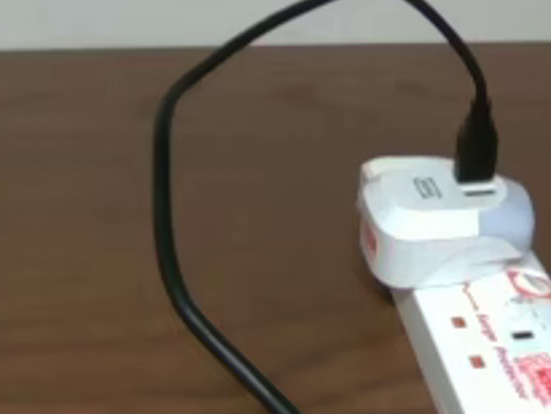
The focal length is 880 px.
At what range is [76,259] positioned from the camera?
0.41m

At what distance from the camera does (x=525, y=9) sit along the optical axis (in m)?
0.64

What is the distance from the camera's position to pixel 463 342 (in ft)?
1.07

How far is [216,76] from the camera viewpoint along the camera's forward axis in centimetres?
58.2

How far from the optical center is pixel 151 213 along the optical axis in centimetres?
44.2

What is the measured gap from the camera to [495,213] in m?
0.35

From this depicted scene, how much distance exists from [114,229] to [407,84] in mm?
239

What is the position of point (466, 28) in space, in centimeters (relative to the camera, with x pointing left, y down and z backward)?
(-14.5, -13.5, -64.5)

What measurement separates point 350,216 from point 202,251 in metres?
0.08

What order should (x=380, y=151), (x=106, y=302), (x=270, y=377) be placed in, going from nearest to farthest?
(x=270, y=377)
(x=106, y=302)
(x=380, y=151)

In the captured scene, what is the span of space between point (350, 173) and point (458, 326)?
160mm

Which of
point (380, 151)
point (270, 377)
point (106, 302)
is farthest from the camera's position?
point (380, 151)

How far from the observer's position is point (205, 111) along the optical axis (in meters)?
0.54

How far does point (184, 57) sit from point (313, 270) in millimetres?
257

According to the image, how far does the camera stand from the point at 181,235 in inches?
16.76

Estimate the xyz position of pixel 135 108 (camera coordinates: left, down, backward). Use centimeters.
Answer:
(8.4, -6.0, -53.8)

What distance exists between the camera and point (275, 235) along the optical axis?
427 mm

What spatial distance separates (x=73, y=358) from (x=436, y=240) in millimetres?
151

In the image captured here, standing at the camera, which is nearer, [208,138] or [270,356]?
[270,356]

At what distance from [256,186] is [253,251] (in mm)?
57

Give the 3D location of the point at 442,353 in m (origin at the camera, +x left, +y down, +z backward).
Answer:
(-0.063, 0.054, -0.323)

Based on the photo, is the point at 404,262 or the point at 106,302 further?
the point at 106,302
